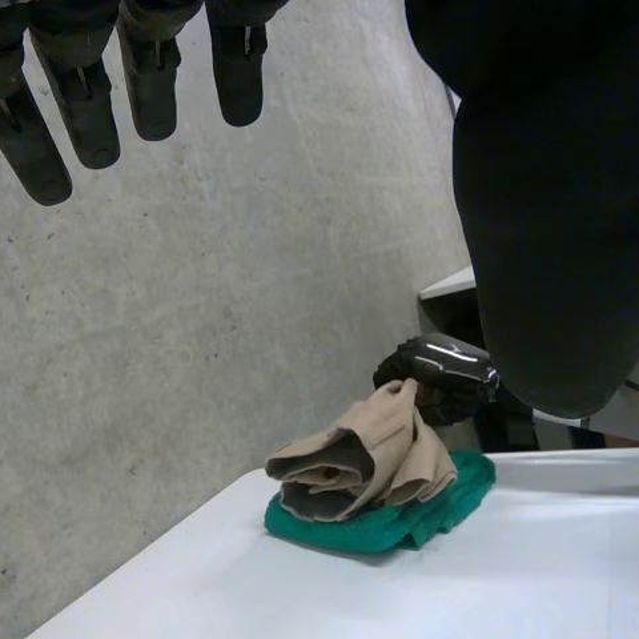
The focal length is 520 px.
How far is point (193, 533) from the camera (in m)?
0.718
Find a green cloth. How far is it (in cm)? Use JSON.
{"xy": [388, 522], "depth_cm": 49.6}
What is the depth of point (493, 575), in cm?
43.8
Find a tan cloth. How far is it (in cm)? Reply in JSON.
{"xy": [368, 466], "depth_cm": 53.4}
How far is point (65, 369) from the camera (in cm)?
67.9
